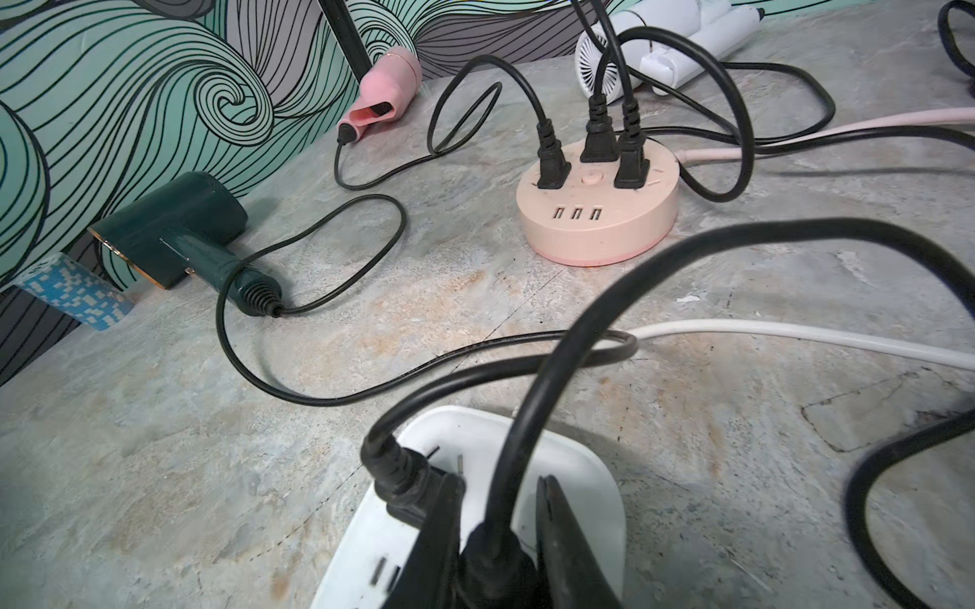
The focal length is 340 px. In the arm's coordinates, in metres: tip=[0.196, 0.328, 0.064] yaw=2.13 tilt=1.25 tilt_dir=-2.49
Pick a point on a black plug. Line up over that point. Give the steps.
Black plug: pixel (488, 559)
Where the gripper would land: (538, 546)
Error right in the picture ≈ 0.005 m (as if seen from straight overhead; perspective puts the point's pixel left of the landing spot)
Error up in the picture ≈ -0.017 m
Picture right, in the arm's axes = (cos(yaw), sin(yaw)) = (cos(2.13), sin(2.13)) = (-0.531, 0.848)
Picture up, in the arm's axes = (-sin(yaw), cos(yaw)) = (-0.848, -0.531)
Move = error right × picture right + error up × picture up = 0.005 × (-0.531, 0.848) + (-0.017) × (-0.848, -0.531) = (0.012, 0.013) m
New position = tip + move = (0.196, 0.328) + (0.012, 0.013) = (0.208, 0.341) m
Length of the move = √(0.012² + 0.013²) = 0.018 m
Lined up already (within 0.02 m)? 0.018 < 0.02, so yes
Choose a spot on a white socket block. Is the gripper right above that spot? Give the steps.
White socket block: pixel (591, 464)
Where the gripper would land: (538, 546)
Error right in the picture ≈ 0.027 m
Error up in the picture ≈ 0.016 m
Picture right, in the arm's axes = (cos(yaw), sin(yaw)) = (cos(2.13), sin(2.13)) = (-0.531, 0.848)
Picture up, in the arm's axes = (-sin(yaw), cos(yaw)) = (-0.848, -0.531)
Move = error right × picture right + error up × picture up = 0.027 × (-0.531, 0.848) + 0.016 × (-0.848, -0.531) = (-0.028, 0.014) m
New position = tip + move = (0.196, 0.328) + (-0.028, 0.014) = (0.168, 0.342) m
Length of the move = √((-0.028)² + 0.014²) = 0.031 m
Lined up (within 0.02 m)? 0.031 ≥ 0.02, so no
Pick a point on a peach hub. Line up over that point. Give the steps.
Peach hub: pixel (596, 232)
Where the gripper would land: (538, 546)
Error right in the picture ≈ 0.052 m
Error up in the picture ≈ 0.140 m
Picture right, in the arm's axes = (cos(yaw), sin(yaw)) = (cos(2.13), sin(2.13)) = (-0.531, 0.848)
Picture up, in the arm's axes = (-sin(yaw), cos(yaw)) = (-0.848, -0.531)
Move = error right × picture right + error up × picture up = 0.052 × (-0.531, 0.848) + 0.140 × (-0.848, -0.531) = (-0.146, -0.030) m
New position = tip + move = (0.196, 0.328) + (-0.146, -0.030) = (0.050, 0.298) m
Length of the move = √((-0.146)² + (-0.030)²) = 0.149 m
Lined up already (within 0.02 m)? 0.149 ≥ 0.02, so no
